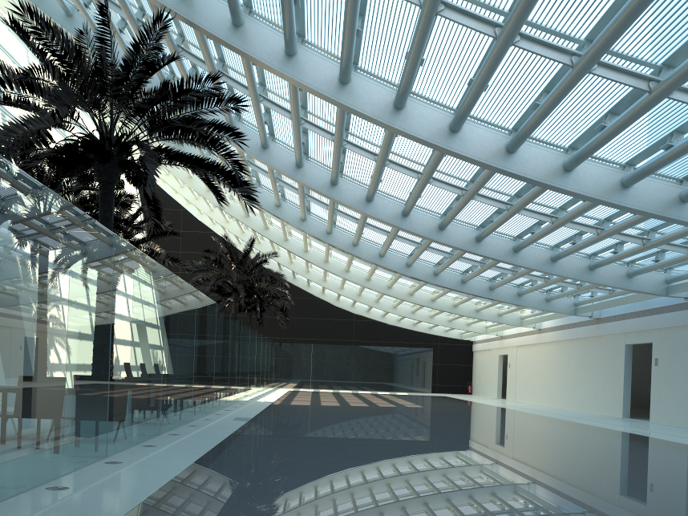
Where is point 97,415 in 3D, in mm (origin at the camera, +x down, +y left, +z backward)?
(1739, 2756, -7562)

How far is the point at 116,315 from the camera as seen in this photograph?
835 cm

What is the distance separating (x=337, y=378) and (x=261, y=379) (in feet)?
33.2

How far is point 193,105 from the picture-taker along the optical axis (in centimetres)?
1204

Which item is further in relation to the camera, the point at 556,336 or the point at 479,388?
the point at 479,388

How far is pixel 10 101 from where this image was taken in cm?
1161

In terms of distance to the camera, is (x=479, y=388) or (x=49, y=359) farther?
(x=479, y=388)

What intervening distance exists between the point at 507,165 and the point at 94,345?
711cm

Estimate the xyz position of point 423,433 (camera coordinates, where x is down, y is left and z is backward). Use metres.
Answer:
(3.42, -1.57, -13.40)

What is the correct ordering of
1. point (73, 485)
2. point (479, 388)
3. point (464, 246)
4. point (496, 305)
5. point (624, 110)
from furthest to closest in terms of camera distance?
1. point (479, 388)
2. point (496, 305)
3. point (464, 246)
4. point (624, 110)
5. point (73, 485)

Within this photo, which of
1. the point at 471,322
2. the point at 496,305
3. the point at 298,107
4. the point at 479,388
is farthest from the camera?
the point at 479,388

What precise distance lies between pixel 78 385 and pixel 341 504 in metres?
3.04

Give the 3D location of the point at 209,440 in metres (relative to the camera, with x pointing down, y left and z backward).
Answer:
(2.82, 2.10, -10.59)

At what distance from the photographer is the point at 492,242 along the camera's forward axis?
1761 centimetres

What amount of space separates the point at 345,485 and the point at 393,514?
4.62 ft

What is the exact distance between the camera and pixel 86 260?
23.9ft

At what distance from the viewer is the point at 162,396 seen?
35.5 feet

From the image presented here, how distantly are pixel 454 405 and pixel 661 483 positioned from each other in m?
18.9

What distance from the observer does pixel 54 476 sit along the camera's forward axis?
246 inches

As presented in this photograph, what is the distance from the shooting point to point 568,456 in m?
10.4

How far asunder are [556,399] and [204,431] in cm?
1879

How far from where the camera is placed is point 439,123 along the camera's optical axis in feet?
38.2

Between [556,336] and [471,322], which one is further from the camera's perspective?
[471,322]
